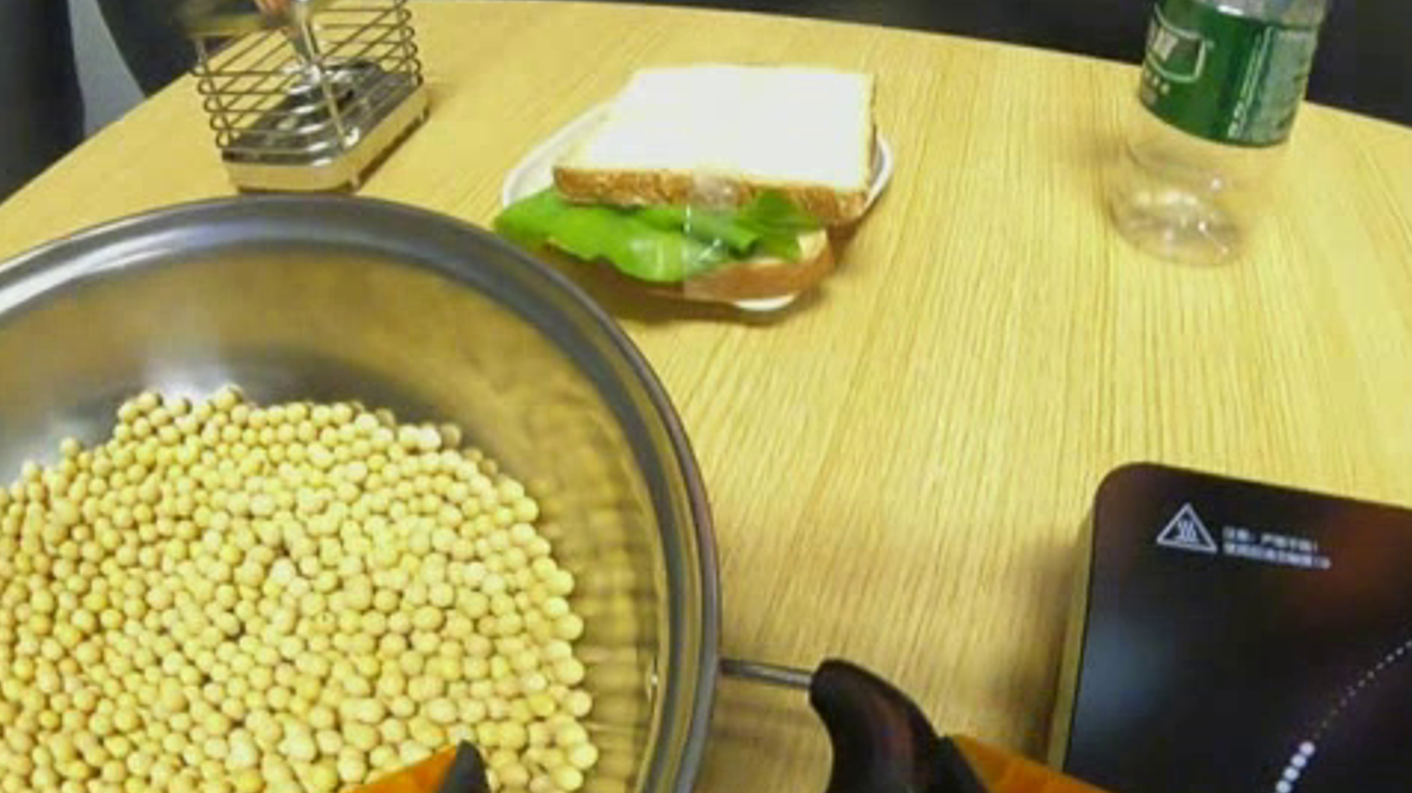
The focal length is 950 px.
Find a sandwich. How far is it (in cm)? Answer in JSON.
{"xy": [711, 190], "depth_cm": 30.8}
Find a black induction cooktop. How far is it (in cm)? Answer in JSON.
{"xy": [1410, 670], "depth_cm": 14.9}
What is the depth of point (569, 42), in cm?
52.0
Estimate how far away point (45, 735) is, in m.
0.171
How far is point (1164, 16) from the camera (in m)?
0.283
